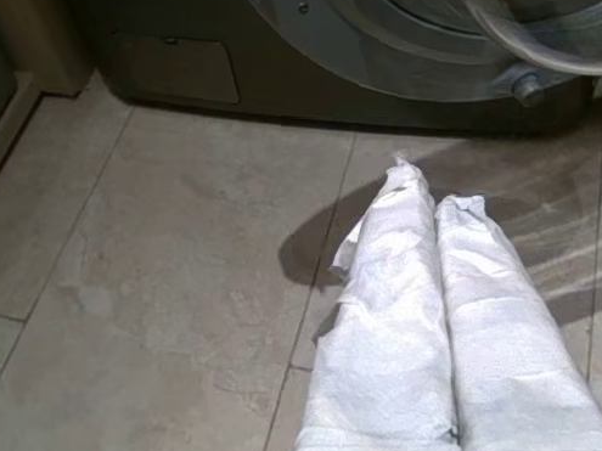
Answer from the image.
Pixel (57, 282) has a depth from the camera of 103.3cm.
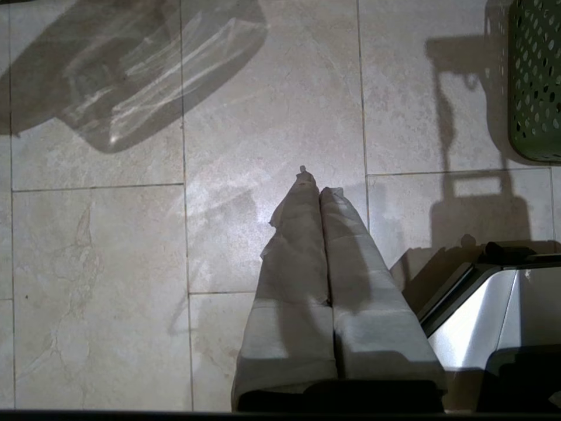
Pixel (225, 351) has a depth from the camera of 70.3cm.
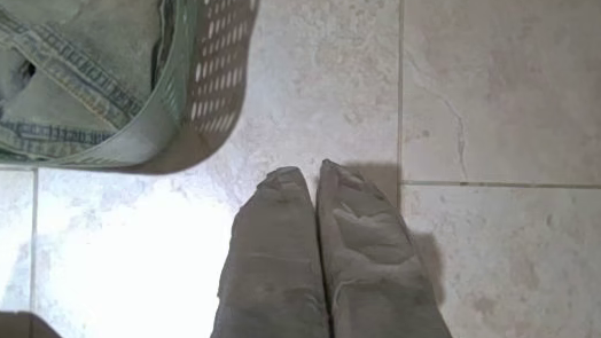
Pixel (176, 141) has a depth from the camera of 69.2cm.
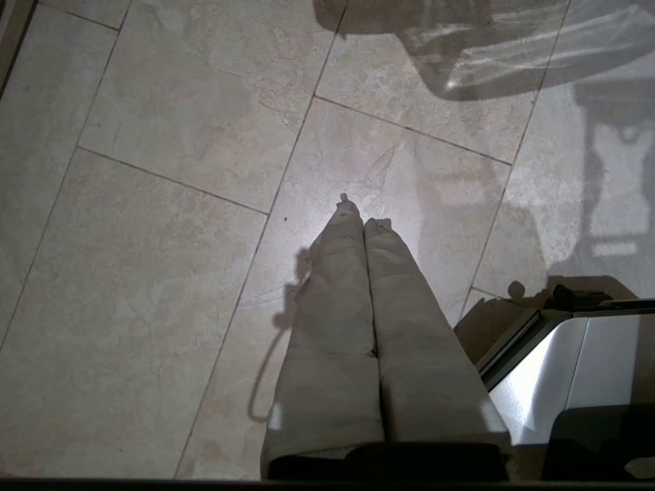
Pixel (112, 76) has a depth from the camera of 72.5cm.
